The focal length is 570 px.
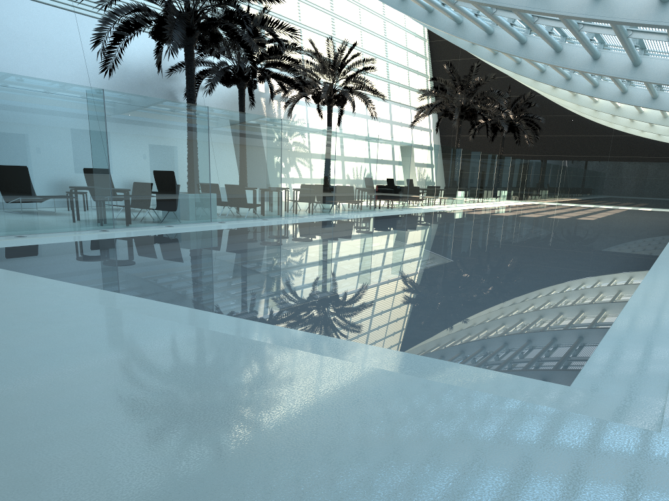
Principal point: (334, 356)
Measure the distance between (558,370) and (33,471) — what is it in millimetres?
3389

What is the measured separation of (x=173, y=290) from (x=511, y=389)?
4.04m

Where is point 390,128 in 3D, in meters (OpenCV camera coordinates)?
(3.42, -13.95, 34.88)

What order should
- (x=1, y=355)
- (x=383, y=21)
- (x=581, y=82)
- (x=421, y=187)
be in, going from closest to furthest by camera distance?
(x=1, y=355)
(x=581, y=82)
(x=421, y=187)
(x=383, y=21)

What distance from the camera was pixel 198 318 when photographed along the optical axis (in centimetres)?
512

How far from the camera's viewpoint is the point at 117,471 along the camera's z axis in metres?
2.44

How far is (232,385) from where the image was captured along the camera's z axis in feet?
11.4

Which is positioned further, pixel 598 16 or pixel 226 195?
pixel 226 195

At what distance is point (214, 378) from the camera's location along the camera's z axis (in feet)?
11.7

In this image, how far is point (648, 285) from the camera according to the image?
7782mm

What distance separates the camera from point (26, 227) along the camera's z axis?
33.5 feet

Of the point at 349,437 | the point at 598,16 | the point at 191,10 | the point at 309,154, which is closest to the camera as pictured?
the point at 349,437

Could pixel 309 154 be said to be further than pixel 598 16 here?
Yes

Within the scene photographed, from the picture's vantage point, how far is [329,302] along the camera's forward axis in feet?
19.7

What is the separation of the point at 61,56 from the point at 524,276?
16.1 m

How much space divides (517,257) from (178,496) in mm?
9145

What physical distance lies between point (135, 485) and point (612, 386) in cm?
306

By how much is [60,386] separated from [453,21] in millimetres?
16250

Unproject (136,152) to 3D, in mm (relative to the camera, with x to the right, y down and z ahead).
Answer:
(-4125, -4237, 11849)

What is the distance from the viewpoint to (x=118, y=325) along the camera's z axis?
15.3ft

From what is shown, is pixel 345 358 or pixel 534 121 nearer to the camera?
pixel 345 358

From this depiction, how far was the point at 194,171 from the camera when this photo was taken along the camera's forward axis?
13.3 metres

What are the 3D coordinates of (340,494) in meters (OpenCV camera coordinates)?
(0.02, 0.56, 2.33)
